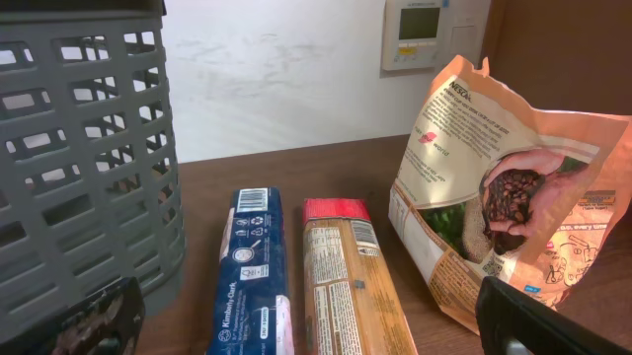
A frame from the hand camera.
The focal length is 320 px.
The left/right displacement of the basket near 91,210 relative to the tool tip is fifteen centimetres left.
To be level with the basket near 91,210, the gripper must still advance eleven centimetres.
